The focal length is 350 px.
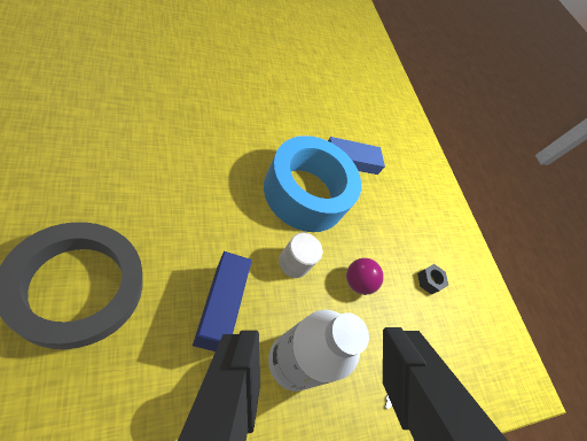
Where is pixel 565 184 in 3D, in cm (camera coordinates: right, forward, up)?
(171.7, 222.8, 22.8)

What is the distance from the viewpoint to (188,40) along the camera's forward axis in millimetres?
543

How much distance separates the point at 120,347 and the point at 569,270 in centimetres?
217.7

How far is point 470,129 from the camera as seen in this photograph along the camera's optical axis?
2168mm

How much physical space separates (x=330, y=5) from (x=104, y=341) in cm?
75.4

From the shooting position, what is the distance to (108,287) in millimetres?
334

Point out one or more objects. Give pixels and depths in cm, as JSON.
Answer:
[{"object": "bottle", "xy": [318, 350], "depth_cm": 26.9}, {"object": "ball", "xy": [365, 276], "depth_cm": 39.2}, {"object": "cylinder", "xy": [300, 255], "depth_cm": 37.4}, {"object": "block", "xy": [222, 301], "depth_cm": 31.9}, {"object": "nut", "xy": [436, 276], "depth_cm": 46.9}]

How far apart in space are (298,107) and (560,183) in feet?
7.699

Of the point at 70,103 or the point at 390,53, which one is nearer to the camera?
the point at 70,103

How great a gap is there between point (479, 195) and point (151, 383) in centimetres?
193.5

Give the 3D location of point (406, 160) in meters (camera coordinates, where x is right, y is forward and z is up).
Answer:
(0.185, 0.579, 0.099)

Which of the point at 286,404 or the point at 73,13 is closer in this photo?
the point at 286,404

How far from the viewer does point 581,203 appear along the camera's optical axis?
217.7cm

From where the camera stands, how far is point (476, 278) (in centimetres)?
50.1

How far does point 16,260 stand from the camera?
299mm

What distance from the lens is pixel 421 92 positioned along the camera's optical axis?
2185mm

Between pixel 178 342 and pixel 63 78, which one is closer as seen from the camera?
pixel 178 342

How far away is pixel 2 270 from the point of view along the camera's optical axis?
0.956ft
